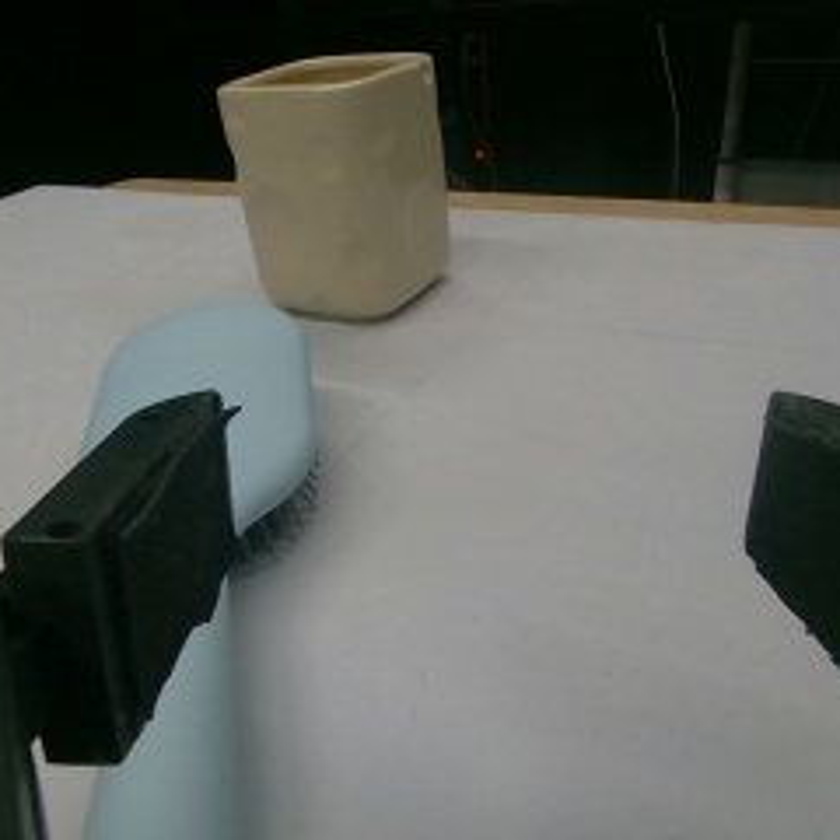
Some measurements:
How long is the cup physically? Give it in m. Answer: 0.130 meters
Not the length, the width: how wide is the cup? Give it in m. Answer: 0.093 meters
